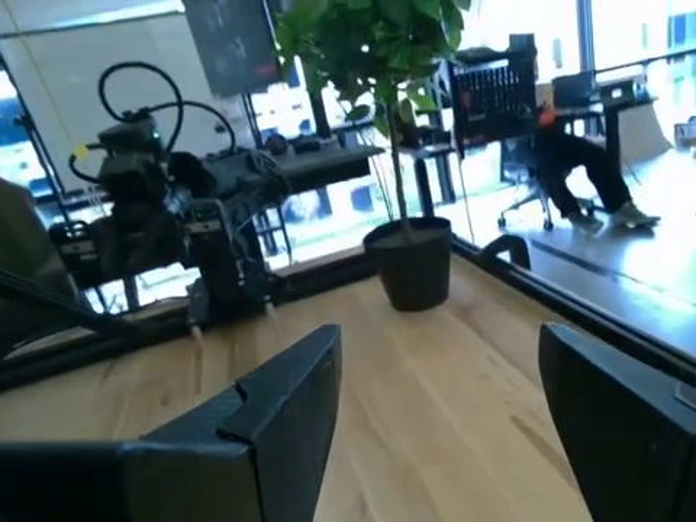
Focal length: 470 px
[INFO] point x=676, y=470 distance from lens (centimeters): 5.7
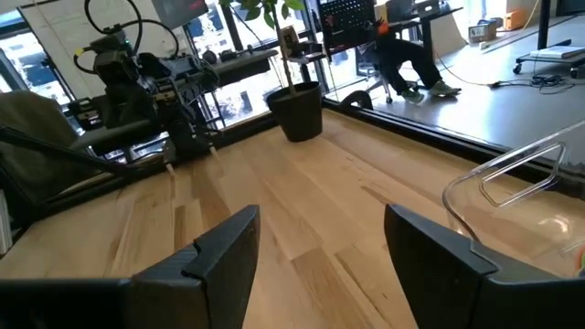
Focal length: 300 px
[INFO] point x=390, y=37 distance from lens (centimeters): 290.1
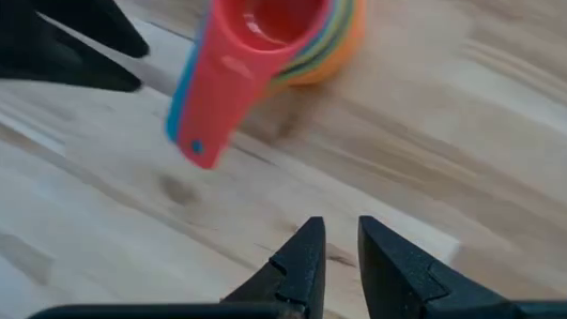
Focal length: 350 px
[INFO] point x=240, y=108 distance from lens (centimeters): 19.2
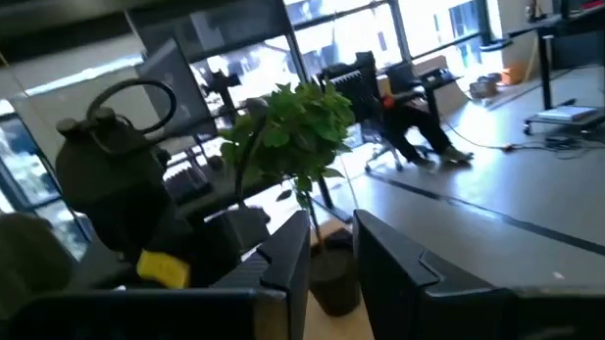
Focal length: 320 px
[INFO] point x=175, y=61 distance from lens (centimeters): 102.0
